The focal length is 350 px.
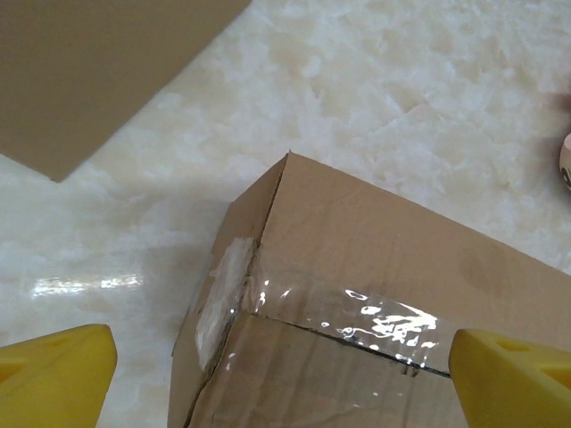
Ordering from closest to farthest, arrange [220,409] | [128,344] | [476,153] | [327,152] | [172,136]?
[220,409], [128,344], [172,136], [327,152], [476,153]

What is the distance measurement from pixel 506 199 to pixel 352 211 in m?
0.317

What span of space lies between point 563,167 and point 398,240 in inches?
13.55

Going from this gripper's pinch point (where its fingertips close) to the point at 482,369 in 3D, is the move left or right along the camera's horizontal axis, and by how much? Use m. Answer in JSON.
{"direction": "right", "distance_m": 0.047}

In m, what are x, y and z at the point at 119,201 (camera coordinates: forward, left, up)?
(0.277, 0.127, 0.013)

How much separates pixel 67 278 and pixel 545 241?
18.76 inches

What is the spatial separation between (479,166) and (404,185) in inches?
3.81

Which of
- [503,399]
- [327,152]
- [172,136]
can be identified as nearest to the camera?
[503,399]

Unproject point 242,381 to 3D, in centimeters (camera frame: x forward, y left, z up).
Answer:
(13.0, 1.4, -6.1)

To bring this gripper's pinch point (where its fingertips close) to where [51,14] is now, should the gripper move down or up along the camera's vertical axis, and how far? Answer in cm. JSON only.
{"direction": "up", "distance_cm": 11.6}

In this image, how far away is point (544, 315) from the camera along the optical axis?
0.172 meters

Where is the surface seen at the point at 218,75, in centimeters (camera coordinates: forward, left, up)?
(30.6, 5.4, 12.4)

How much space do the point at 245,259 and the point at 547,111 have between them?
443 mm

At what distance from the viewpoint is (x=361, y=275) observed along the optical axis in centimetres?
14.6

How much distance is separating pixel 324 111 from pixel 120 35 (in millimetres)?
191

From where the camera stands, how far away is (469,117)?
375 millimetres

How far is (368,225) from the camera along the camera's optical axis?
0.493ft

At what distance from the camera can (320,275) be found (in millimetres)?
141

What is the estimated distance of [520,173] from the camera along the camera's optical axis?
0.387 metres

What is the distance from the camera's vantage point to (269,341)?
0.434 ft

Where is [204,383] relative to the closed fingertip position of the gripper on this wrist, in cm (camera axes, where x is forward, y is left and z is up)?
(3.2, 2.8, -2.6)

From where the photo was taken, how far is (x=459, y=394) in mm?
91

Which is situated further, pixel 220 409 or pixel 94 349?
pixel 220 409

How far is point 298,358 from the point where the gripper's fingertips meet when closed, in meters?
0.048

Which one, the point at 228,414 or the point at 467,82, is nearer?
the point at 228,414

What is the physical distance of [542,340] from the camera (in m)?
0.170

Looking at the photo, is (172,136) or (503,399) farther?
(172,136)
